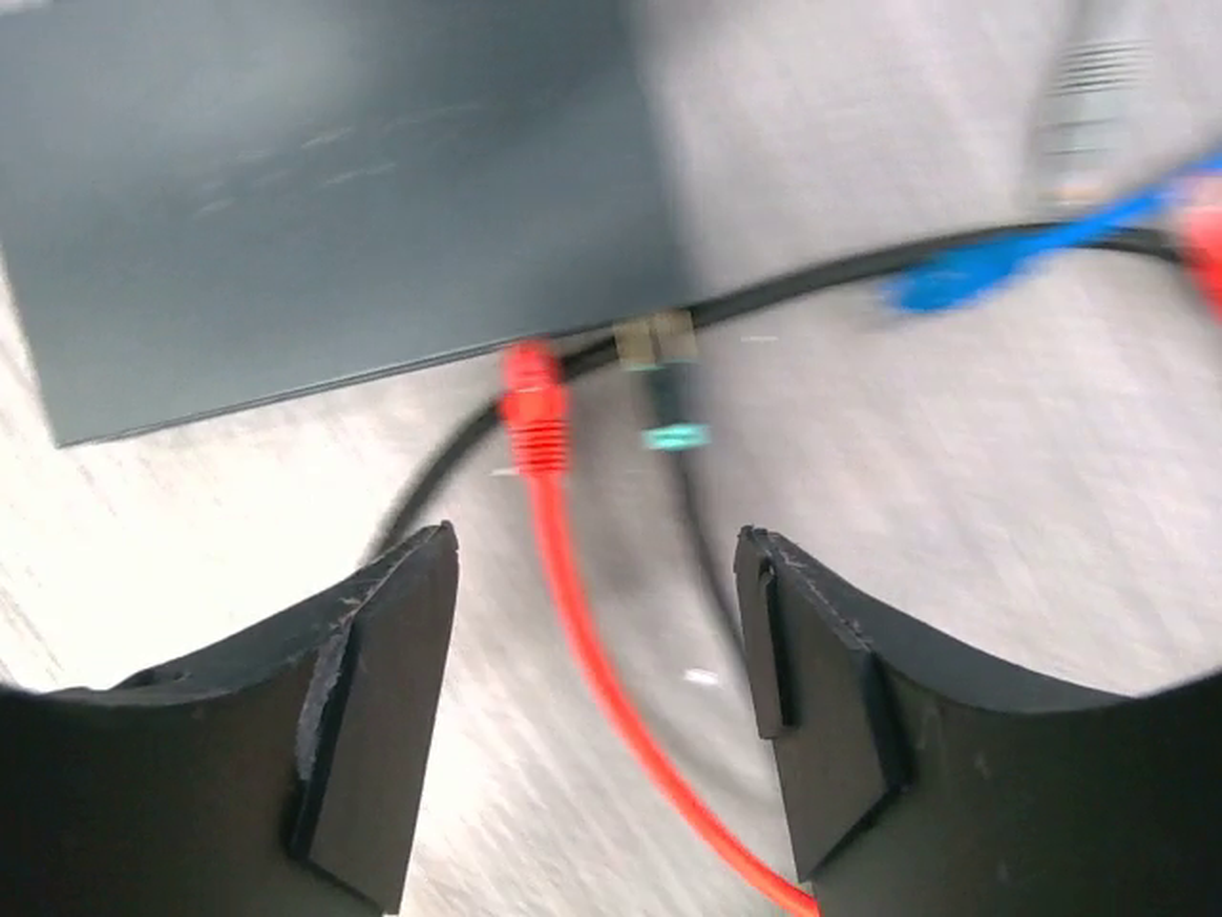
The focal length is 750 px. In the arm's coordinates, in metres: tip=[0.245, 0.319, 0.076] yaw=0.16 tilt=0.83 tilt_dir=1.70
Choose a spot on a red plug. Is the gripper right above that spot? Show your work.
Red plug: pixel (531, 402)
Going straight down, the gripper lands at: (596, 514)
Error right in the image: about -0.017 m
Error up in the image: about 0.030 m
Image right, in the arm's axes = (cos(yaw), sin(yaw)) = (cos(0.16), sin(0.16)) = (0.987, 0.159)
Image up, in the arm's axes = (-sin(yaw), cos(yaw)) = (-0.159, 0.987)
Move = error right * image right + error up * image up = -0.017 * (0.987, 0.159) + 0.030 * (-0.159, 0.987) = (-0.022, 0.027) m
New position = tip + move = (0.245, 0.319) + (-0.022, 0.027) = (0.223, 0.346) m
Distance to move = sqrt((-0.022)^2 + 0.027^2) = 0.035 m
Lined up (within 0.02 m)? 0.035 >= 0.02, so no
